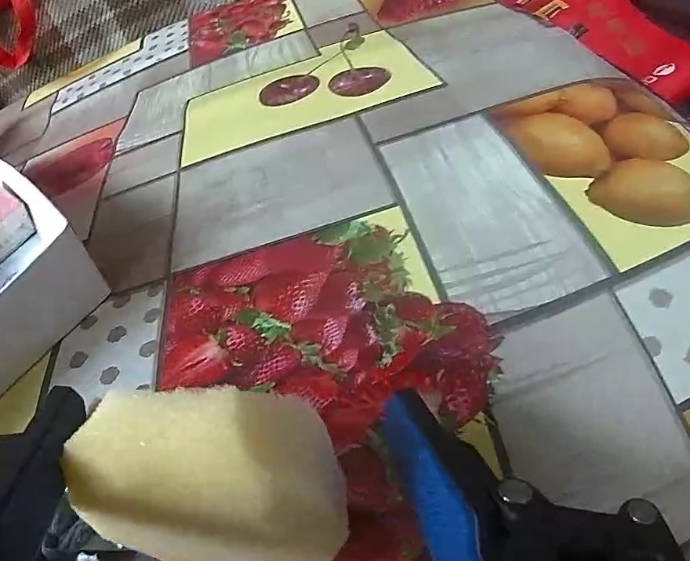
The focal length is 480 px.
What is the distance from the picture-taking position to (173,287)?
0.638 feet

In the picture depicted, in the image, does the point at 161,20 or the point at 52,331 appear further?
the point at 161,20

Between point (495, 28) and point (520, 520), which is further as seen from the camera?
point (495, 28)

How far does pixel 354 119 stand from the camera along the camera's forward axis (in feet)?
0.818

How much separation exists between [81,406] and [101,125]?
31.7 cm

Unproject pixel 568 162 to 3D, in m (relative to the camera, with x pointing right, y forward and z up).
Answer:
(0.097, 0.187, 0.048)

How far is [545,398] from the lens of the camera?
0.130 metres

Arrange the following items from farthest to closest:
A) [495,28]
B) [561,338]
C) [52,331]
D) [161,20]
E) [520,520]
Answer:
[161,20] → [495,28] → [52,331] → [561,338] → [520,520]

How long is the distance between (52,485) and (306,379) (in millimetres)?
88

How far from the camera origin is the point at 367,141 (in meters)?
0.232

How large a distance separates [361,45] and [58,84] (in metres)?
0.344

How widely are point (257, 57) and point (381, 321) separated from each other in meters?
0.275

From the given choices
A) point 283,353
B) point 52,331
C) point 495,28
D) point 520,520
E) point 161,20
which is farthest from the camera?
point 161,20

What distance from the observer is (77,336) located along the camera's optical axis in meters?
0.185

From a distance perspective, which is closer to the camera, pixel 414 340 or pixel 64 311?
pixel 414 340

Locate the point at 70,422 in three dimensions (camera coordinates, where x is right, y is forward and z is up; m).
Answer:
(-0.058, 0.090, -0.032)

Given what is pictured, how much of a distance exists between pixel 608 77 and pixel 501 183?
0.117 metres

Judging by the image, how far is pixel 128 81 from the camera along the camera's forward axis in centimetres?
38.2

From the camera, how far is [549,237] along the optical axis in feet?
0.543

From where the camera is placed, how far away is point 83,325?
0.621 ft

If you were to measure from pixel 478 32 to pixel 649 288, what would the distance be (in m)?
0.227

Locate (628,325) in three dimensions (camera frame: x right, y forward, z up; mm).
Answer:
(92, 135, -14)

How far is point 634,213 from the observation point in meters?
0.161
